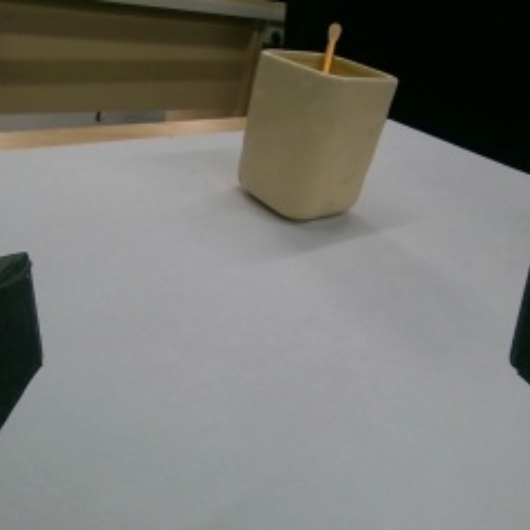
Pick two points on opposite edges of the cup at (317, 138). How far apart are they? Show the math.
True span ~ 9.9 cm
Edges: (247, 115), (371, 156)
Apparent span = sqrt((371 - 247)**2 + (156 - 115)**2) = 131 px
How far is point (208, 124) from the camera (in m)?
0.631
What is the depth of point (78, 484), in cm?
17.0
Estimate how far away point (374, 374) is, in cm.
24.5
